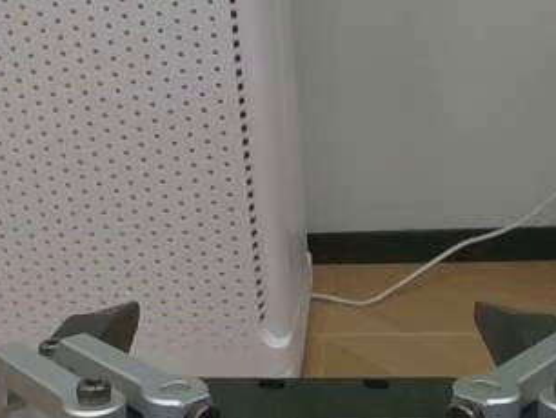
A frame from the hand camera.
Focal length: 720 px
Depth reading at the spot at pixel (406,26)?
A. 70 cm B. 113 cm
B
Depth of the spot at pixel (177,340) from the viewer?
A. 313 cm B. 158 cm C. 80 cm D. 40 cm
C
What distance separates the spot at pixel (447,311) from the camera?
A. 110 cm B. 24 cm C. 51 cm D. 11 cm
A
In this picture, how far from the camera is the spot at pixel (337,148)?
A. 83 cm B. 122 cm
B
